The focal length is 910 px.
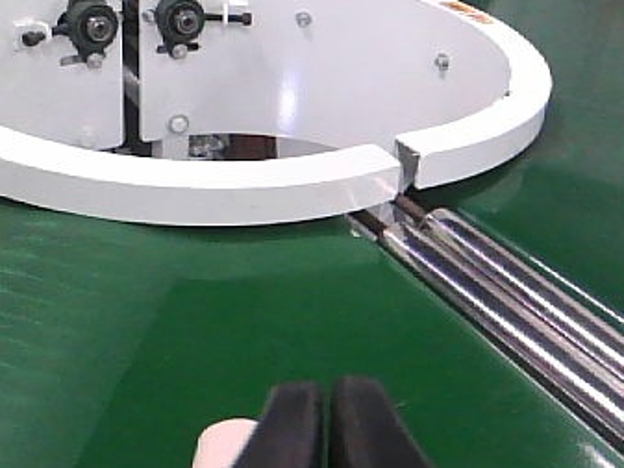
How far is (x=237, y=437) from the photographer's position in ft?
1.316

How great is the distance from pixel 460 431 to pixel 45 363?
234 millimetres

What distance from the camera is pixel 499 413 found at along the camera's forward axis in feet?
1.706

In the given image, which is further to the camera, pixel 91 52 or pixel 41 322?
pixel 91 52

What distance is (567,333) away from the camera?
59.5 centimetres

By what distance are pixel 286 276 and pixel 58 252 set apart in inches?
5.98

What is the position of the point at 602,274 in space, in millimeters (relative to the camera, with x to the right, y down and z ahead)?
(210, 29, 663)

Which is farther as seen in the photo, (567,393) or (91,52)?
(91,52)

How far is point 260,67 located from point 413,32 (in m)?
0.208

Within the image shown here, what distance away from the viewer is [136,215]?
64.1cm

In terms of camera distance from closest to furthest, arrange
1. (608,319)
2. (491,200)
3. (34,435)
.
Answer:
(34,435) < (608,319) < (491,200)

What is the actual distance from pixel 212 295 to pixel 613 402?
0.253 meters

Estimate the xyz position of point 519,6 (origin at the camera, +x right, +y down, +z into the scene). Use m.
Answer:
(0.284, -0.312, 1.250)

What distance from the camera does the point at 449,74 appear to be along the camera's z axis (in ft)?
3.454

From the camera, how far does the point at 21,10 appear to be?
3.258 ft

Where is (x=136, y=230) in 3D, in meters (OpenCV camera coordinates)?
(-0.122, -0.003, 0.641)

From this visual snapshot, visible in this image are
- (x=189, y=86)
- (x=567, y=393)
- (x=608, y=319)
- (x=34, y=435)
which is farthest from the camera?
(x=189, y=86)

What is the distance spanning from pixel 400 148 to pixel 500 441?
0.934 feet

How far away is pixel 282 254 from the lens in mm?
639

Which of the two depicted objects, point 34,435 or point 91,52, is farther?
point 91,52

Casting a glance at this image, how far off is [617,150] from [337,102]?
409mm

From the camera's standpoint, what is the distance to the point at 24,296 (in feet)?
1.863

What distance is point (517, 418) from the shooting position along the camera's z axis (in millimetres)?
517
